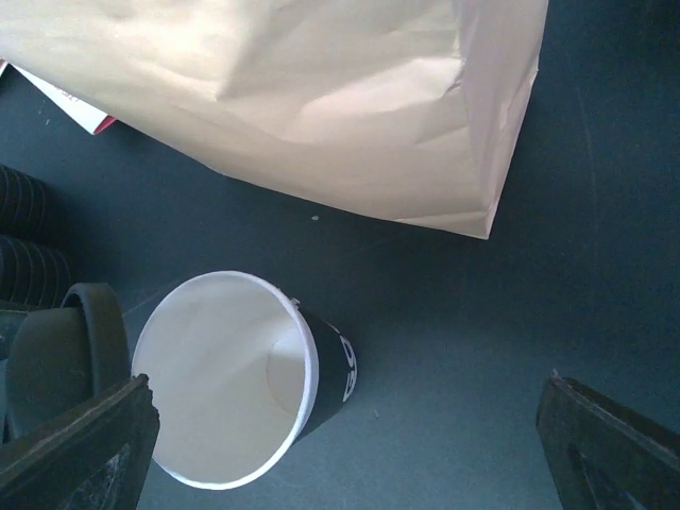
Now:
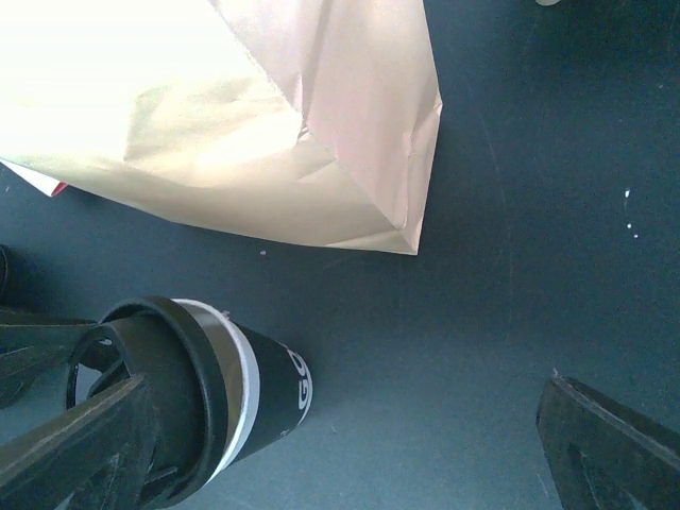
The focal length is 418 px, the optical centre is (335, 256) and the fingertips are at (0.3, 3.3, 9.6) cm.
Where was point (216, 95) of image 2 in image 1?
[374, 20]
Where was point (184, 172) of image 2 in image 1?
[283, 122]
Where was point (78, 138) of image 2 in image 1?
[167, 65]
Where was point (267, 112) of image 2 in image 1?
[423, 52]
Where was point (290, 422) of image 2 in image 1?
[334, 408]
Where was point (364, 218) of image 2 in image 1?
[457, 196]
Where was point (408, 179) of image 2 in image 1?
[498, 154]
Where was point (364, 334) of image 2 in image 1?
[420, 319]
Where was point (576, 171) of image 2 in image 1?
out of view
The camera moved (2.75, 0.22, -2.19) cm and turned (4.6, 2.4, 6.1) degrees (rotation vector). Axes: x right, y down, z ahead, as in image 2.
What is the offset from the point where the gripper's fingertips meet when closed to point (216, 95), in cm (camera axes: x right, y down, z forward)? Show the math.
In image 1: (374, 20)
Lens distortion: small
Corrected for the turn = (374, 20) rotated by (-4.6, -2.4, -6.1) degrees = (333, 61)
Disparity in x = 333 − 216 = 117 px
Pixels from centre = 333 − 335 = -2 px
Depth = (focal length × move right − pixels from centre × move ahead) / disparity = (418 × 2.75 − (-2) × (-2.19)) / 117 = (1149.5 − 4.38) / 117 = 1145.12 / 117 = 9.8 cm
Right of the camera = (x − centre x) × depth / focal length = (216 − 335) × 9.8 / 418 = -2.8 cm
Down from the camera = (y − centre y) × depth / focal length = (95 − 256) × 9.8 / 418 = -3.8 cm
Offset = (right, down, depth) − fingertips = (-2.8, -3.8, 9.8) − (0.3, 3.3, 9.6) = (-3.1, -7.1, 0.2) cm
Between the fingers? no
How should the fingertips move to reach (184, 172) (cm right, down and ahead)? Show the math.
In image 1: (283, 122)
Lens distortion: small
Corrected for the turn = (283, 122) rotated by (-4.6, -2.4, -6.1) degrees = (254, 164)
Disparity in x = 254 − 184 = 70 px
Pixels from centre = 254 − 335 = -81 px
Depth = (focal length × move right − pixels from centre × move ahead) / disparity = (418 × 2.75 − (-81) × (-2.19)) / 70 = (1149.5 − 177.39) / 70 = 972.11 / 70 = 13.9 cm
Right of the camera = (x − centre x) × depth / focal length = (184 − 335) × 13.9 / 418 = -5.0 cm
Down from the camera = (y − centre y) × depth / focal length = (172 − 256) × 13.9 / 418 = -2.8 cm
Offset = (right, down, depth) − fingertips = (-5.0, -2.8, 13.9) − (0.3, 3.3, 9.6) = (-5.3, -6.1, 4.3) cm
Between the fingers? no
